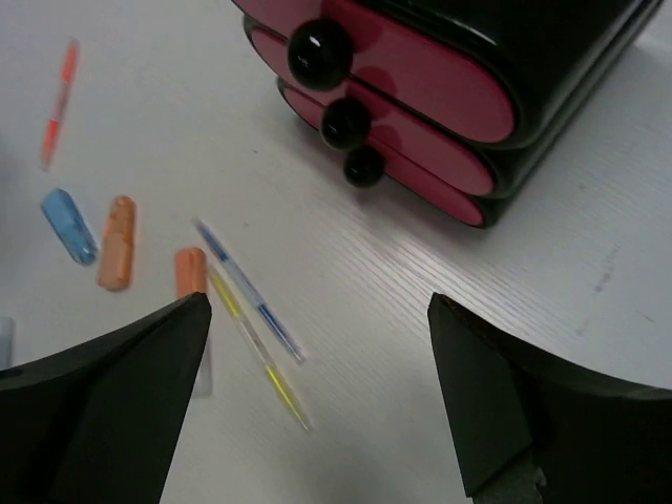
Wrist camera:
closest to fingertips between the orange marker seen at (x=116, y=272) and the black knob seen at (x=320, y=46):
The black knob
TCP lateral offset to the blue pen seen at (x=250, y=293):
6.2cm to the left
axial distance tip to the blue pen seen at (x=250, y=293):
10.2cm
